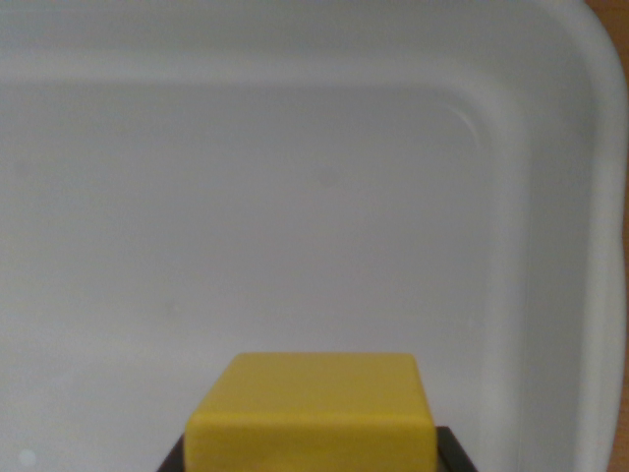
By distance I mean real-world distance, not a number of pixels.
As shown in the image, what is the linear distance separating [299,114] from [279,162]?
0.04 meters

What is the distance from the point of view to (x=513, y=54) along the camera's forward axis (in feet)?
1.38

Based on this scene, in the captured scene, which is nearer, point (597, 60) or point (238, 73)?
point (597, 60)

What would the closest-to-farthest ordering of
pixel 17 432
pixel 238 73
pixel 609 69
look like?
pixel 609 69
pixel 238 73
pixel 17 432

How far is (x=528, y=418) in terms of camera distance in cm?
44.0

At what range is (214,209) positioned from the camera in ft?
1.51

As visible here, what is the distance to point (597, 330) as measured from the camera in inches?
16.49

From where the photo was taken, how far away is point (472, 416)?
45.1 cm

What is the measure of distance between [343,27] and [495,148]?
141 mm

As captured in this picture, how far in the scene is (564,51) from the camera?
0.41 metres

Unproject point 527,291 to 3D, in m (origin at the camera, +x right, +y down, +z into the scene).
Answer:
(0.151, 0.035, 0.436)

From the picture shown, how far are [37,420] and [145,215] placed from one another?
192 mm

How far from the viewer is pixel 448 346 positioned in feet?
1.47

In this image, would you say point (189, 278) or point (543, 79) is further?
point (189, 278)

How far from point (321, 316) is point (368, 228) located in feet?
0.25

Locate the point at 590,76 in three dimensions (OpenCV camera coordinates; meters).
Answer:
(0.181, -0.111, 0.404)

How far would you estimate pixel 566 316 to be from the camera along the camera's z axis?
427 mm

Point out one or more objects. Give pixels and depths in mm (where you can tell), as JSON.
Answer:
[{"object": "white bin", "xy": [600, 197], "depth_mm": 411}, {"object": "yellow cube", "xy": [313, 414]}]
